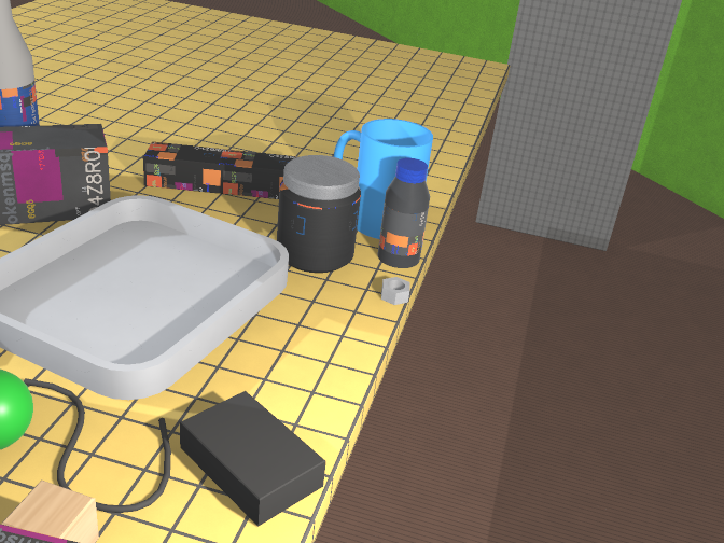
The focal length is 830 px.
Okay, the spot at pixel 641,305 versus the bottle at 404,216: which one's closer to the camera?
[a] the bottle at 404,216 [b] the spot at pixel 641,305

[a] the bottle at 404,216

Quick sanity check: the tray at 125,294 more than 2000 mm out from the camera?
[a] No [b] Yes

[a] No

If you measured straight from the tray at 125,294 to the spot at pixel 273,175 with a ruler, what would you get?
[a] 246 mm [b] 121 mm

[a] 246 mm

Camera distance of the spot at pixel 258,143?
[a] 2206 mm [b] 512 mm [c] 247 mm [d] 1063 mm

[d] 1063 mm

